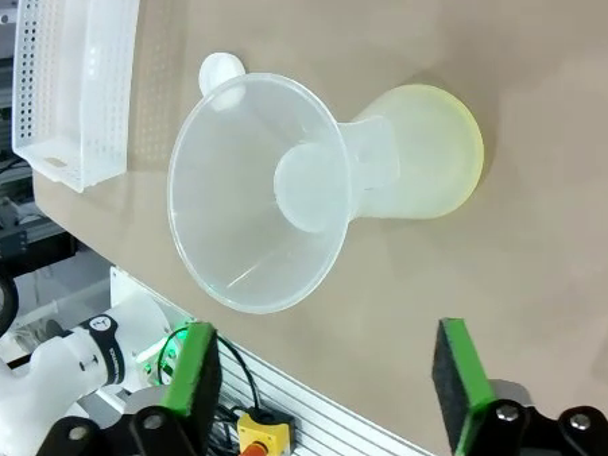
Measure how much further back the spot at pixel x=355, y=309 is relative to the spot at pixel x=504, y=29. In metres, please. A rough figure will do. Answer: about 0.14 m
Please tell me the depth of the spot at pixel x=112, y=135 as seen from the camera. In metres, please. A rough figure will do. Answer: about 0.56 m
Estimate, in the real 3D scene, the distance from the spot at pixel x=254, y=2 to the spot at pixel x=504, y=29. In metres, please. A rough figure will do. Answer: about 0.24 m
From this vantage point, how far off is the spot at pixel x=254, y=2 (metres)? A rough figure will do. Answer: about 0.43 m
Looking at this photo, what's the depth of the spot at pixel x=459, y=118 (metres)? A rough figure will do. Answer: about 0.33 m
